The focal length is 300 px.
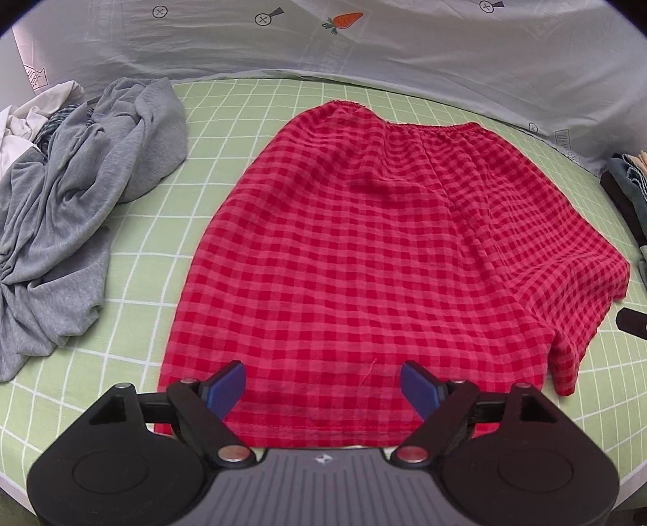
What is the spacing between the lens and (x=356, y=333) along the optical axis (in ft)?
0.642

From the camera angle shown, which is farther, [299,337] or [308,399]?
[299,337]

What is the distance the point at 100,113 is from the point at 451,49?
0.601 m

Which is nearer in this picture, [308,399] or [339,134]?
[308,399]

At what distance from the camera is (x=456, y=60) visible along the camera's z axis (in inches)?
15.91

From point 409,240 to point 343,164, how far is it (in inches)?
4.15

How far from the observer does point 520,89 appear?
0.416 metres

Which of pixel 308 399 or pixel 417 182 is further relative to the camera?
pixel 417 182

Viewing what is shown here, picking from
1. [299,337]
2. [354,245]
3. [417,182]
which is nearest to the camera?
[299,337]

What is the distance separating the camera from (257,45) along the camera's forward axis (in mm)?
390

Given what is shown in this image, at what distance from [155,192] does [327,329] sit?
234 mm

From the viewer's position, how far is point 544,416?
2.63 inches

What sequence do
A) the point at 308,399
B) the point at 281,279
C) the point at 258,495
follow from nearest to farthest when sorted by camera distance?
the point at 258,495 < the point at 308,399 < the point at 281,279

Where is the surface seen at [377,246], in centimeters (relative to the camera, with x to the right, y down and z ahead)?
(4.7, -4.1, 25.5)

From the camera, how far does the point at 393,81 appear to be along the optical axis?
18.04 inches

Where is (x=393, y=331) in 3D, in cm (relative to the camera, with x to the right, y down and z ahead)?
(4.9, 2.6, 20.1)

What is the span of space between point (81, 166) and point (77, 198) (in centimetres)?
3.2

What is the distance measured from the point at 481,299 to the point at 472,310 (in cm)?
1.5

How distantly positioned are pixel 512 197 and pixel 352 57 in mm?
376

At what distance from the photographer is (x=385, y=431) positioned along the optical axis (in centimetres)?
17.3

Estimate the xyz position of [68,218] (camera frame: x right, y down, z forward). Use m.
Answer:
(-0.247, -0.073, 0.208)

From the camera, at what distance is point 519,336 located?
199mm

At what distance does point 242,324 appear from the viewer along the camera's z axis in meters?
0.195
